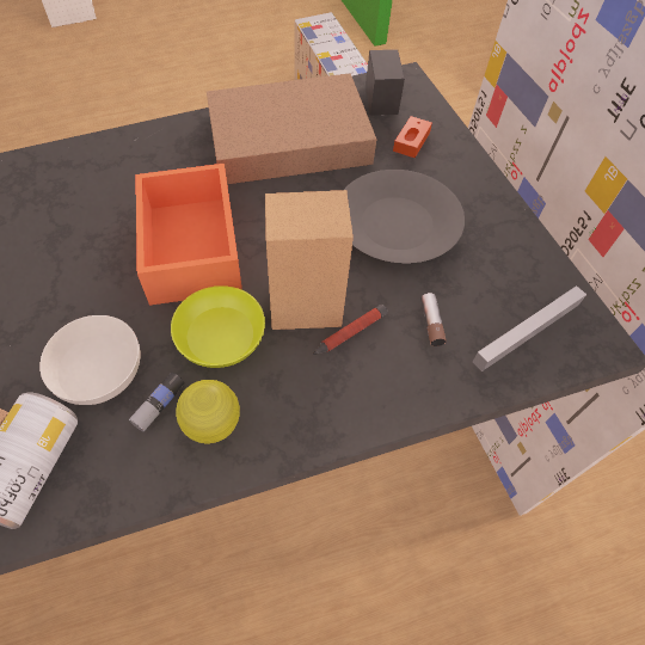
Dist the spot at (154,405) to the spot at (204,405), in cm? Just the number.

8

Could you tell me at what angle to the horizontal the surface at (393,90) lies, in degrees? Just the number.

90

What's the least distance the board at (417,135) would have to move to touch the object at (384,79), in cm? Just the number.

3

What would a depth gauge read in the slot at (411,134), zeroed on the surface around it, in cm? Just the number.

1

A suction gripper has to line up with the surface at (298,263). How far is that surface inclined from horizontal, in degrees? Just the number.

90

